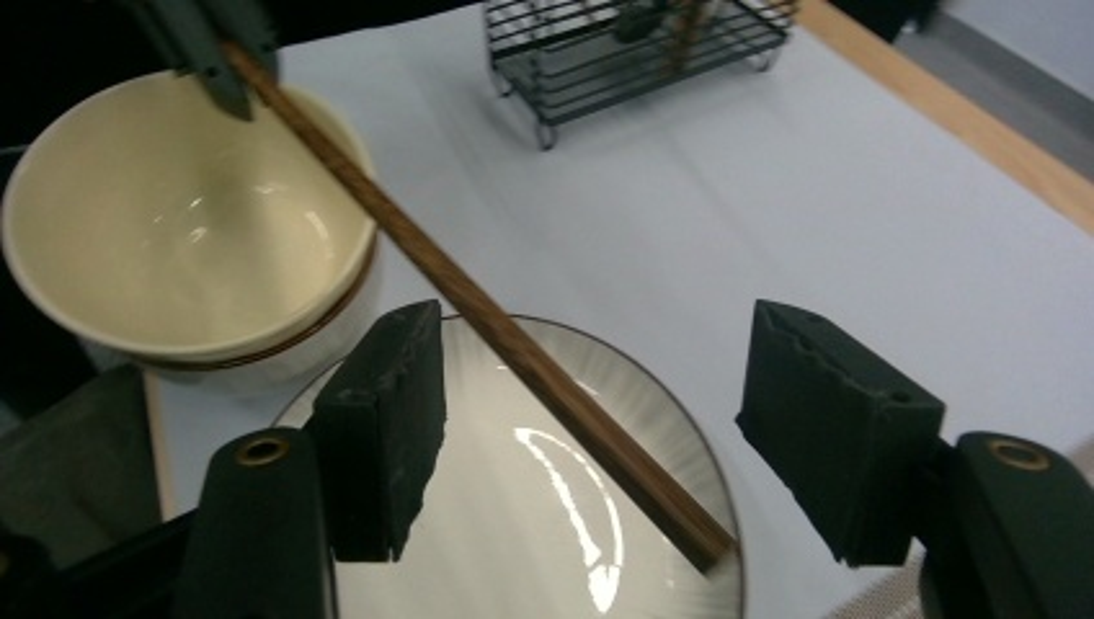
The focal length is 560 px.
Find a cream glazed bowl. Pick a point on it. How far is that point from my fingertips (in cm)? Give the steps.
Where the fingertips would meet: at (589, 340), depth ≈ 11.2 cm
Cream glazed bowl: at (187, 235), depth ≈ 25.0 cm
Ahead = object depth − fingertip depth = 25.0 − 11.2 = 13.8 cm
Right of the fingertips ≈ -16.9 cm
Down from the fingertips ≈ -3.9 cm
Straight-line distance = √(ahead² + right² + down²) = √(13.8² + (-16.9)² + (-3.9)²) = 22.2 cm
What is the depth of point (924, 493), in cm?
6.8
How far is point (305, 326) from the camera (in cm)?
20.6
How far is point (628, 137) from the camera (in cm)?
37.3
